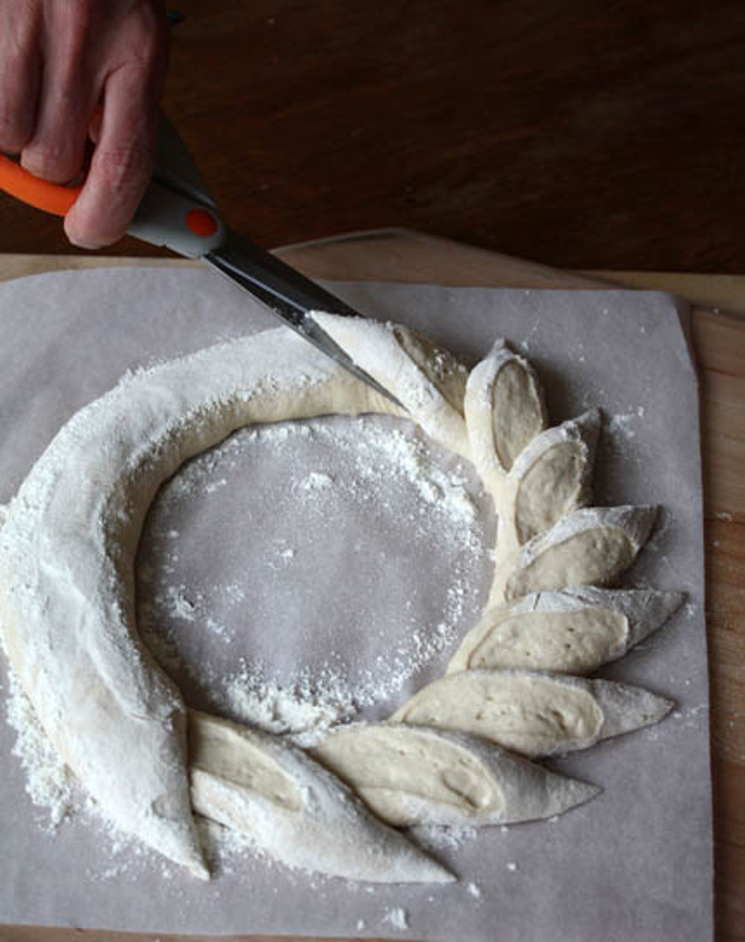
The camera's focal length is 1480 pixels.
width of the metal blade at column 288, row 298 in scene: 0.018 m
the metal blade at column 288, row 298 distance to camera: 0.569 m
